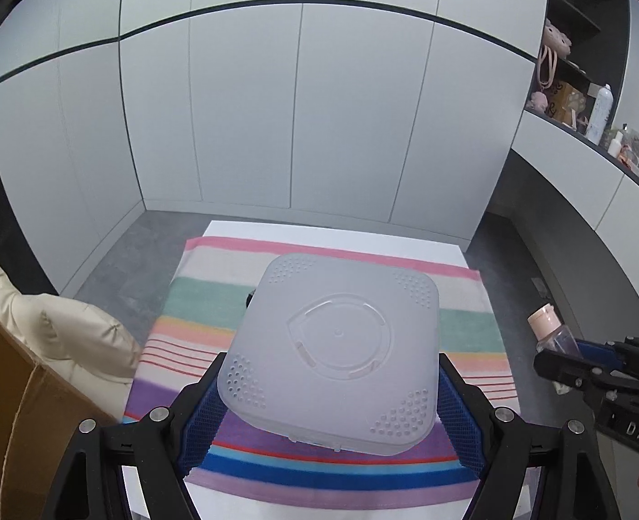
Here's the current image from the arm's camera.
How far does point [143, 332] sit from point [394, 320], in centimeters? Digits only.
103.0

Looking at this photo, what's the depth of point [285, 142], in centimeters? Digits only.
109.5

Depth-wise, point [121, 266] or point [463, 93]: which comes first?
point [463, 93]

